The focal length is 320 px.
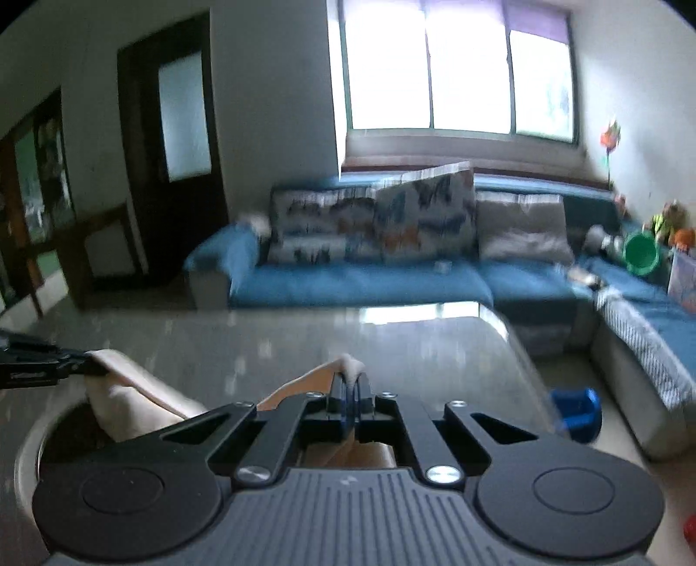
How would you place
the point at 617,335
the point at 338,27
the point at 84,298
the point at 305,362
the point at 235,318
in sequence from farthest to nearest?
the point at 84,298, the point at 338,27, the point at 617,335, the point at 235,318, the point at 305,362

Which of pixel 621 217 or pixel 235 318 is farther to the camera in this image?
pixel 621 217

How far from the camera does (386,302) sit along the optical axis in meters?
1.263

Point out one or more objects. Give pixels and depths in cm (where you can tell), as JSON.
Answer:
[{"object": "table", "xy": [391, 348], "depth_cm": 48.3}, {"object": "blue L-shaped sofa", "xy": [357, 278], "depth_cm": 144.9}, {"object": "green bucket", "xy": [642, 252]}, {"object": "blue stool", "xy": [576, 413]}, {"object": "garment", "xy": [130, 392]}]

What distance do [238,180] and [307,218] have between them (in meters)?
0.625

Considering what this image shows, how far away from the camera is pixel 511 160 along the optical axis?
209.2 centimetres

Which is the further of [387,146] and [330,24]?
[387,146]

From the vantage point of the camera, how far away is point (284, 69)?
1.536m

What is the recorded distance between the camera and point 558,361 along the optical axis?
1.273m

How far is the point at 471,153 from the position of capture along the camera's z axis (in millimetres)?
2135

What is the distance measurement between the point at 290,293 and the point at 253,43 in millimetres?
1593

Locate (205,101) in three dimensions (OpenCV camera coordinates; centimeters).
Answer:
(-94.9, -130.3, 165.2)

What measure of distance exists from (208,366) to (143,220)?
2.308 metres

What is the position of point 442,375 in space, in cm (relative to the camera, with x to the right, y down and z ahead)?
(12.4, 10.1, 41.9)

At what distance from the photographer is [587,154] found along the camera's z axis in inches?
73.81

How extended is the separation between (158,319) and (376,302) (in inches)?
33.06

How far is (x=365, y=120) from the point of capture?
2.271 m

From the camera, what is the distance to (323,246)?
163.1 cm
